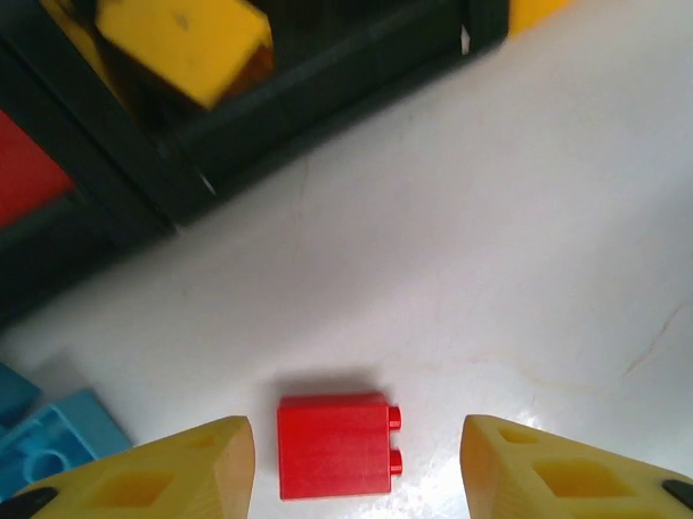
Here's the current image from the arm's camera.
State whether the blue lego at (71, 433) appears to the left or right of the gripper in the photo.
left
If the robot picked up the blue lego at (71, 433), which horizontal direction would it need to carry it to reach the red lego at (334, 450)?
right
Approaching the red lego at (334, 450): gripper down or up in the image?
down
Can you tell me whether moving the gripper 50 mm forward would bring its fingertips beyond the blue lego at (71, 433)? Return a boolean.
true
